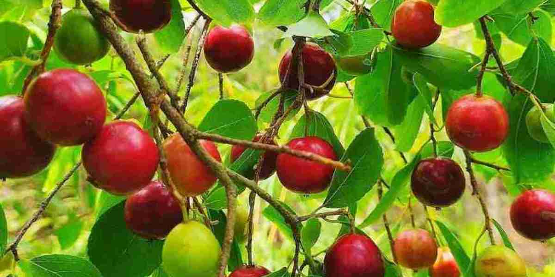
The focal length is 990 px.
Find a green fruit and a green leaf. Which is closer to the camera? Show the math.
Green fruit: pixel (80, 39), depth ≈ 33.2 cm
Green leaf: pixel (441, 65), depth ≈ 42.0 cm
Comparison: 33.2 < 42.0
Closer to the camera: green fruit
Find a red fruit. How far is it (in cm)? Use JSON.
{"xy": [64, 107], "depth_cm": 29.3}
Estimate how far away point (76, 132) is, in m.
0.296
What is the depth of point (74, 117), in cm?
29.3
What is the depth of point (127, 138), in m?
0.301
